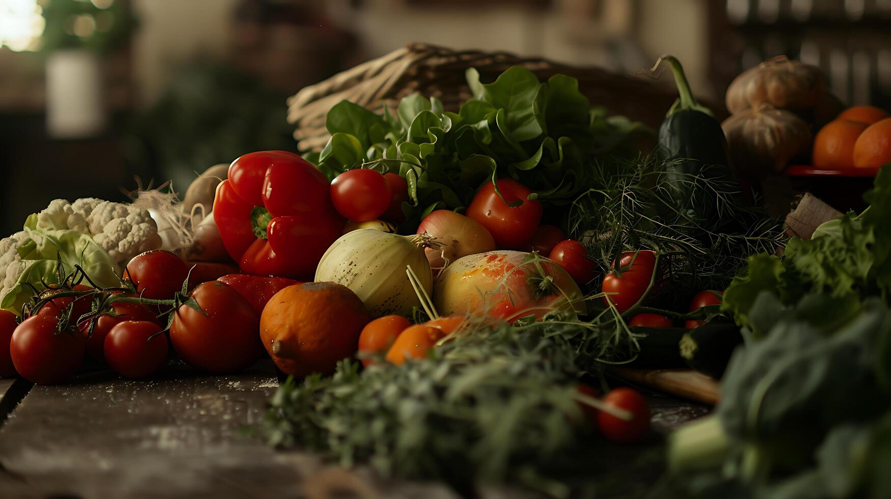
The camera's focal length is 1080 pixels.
Measure the width of the red bell pepper @ 276,215 from the image. Answer: About 0.09 m, judging by the image.
Looking at this picture, how long is the round squash @ 506,286? Answer: Approximately 0.10 m.
Is the leafy green bunch @ 480,141 or the wicker basket @ 454,86 the larger object? Answer: I'd go with the wicker basket.
